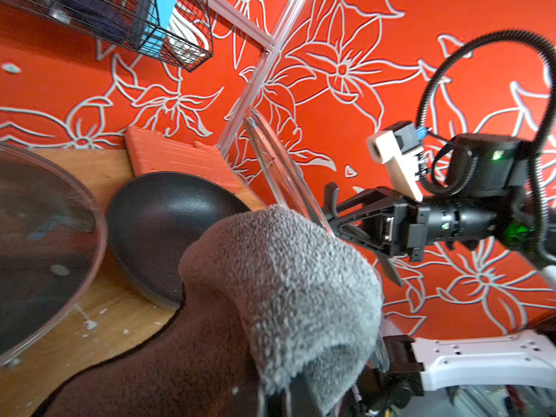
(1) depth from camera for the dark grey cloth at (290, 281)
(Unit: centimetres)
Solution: 7.0
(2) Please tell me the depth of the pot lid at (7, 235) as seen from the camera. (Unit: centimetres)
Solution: 30.4
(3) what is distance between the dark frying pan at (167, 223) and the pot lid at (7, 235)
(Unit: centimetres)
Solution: 22.7
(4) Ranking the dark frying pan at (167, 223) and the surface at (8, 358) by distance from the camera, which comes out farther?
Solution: dark frying pan at (167, 223)
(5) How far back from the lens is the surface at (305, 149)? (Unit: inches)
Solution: 30.6
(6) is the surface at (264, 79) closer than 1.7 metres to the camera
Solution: yes
